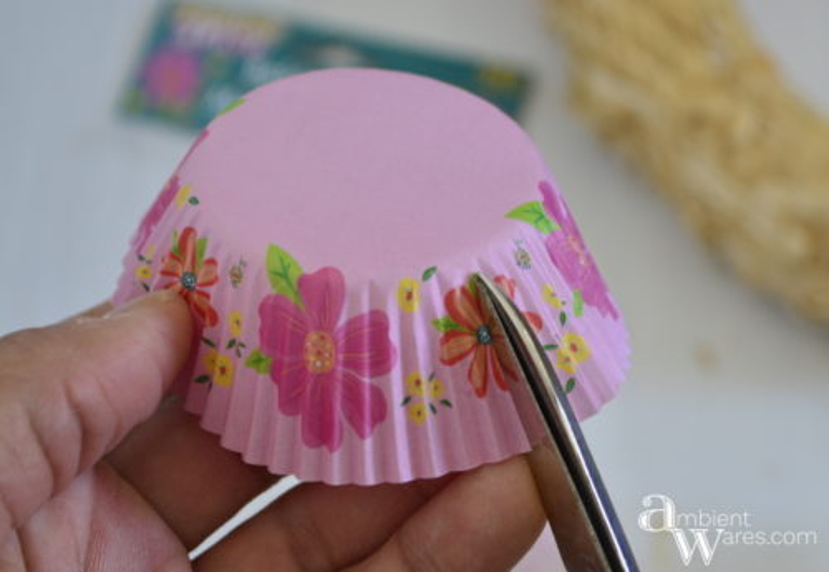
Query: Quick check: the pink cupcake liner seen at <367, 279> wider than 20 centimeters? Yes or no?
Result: No
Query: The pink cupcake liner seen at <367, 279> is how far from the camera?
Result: That's 0.194 meters.
